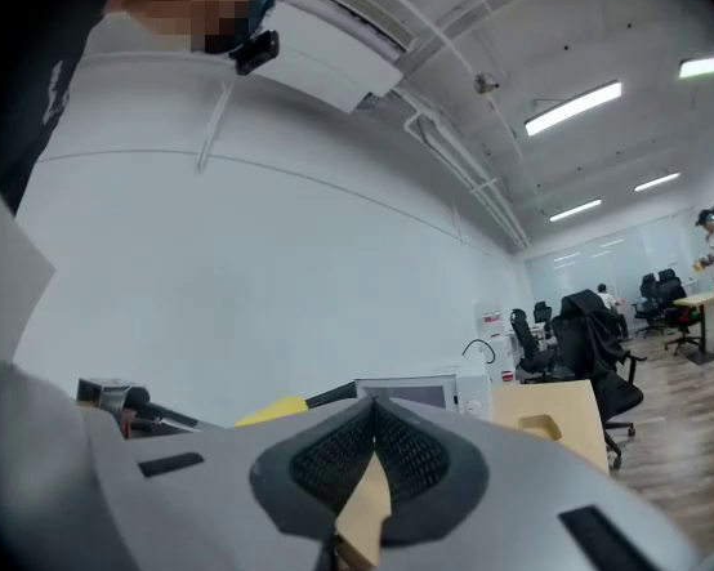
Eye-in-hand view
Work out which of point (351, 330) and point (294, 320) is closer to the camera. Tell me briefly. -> Between point (294, 320) and point (351, 330), the nearer to the camera turns out to be point (294, 320).
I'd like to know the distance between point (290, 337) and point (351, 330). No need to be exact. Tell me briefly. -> The distance of point (290, 337) from point (351, 330) is about 32 centimetres.
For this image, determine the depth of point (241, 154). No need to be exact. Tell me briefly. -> In this image, the depth of point (241, 154) is roughly 90 centimetres.
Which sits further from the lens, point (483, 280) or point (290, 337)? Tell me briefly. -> Of point (290, 337) and point (483, 280), the more remote from the camera is point (483, 280).
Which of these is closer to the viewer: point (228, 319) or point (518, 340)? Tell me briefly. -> Of the two, point (228, 319) and point (518, 340), the one nearest the camera is point (228, 319).
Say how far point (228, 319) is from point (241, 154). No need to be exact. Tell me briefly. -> Straight-line distance, point (228, 319) to point (241, 154): 87 centimetres.
